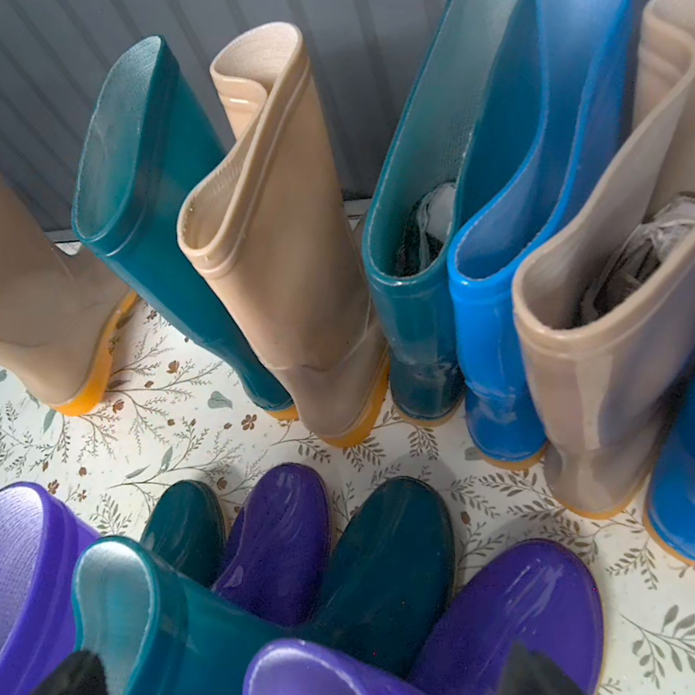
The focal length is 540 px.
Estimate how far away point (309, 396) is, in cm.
39.4
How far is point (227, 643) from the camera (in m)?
0.189
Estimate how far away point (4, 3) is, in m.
0.527
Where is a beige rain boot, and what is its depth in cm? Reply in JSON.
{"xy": [268, 241], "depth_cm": 27.6}
